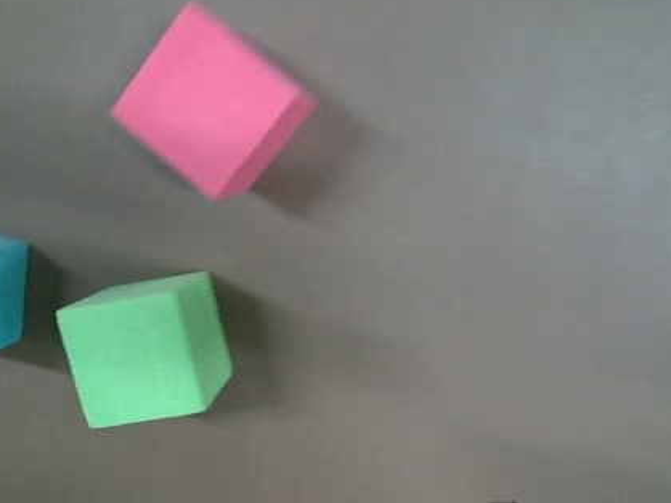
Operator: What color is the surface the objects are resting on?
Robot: Gray
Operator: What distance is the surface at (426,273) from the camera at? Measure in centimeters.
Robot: 32.6 centimetres
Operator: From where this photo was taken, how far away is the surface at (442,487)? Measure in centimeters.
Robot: 34.2 centimetres
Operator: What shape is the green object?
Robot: The green object is shaped like a cube.
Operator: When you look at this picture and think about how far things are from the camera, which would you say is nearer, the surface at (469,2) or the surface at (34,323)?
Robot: The surface at (469,2)
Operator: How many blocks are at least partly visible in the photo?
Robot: Three blocks
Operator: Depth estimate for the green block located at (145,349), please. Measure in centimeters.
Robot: 28.7 centimetres
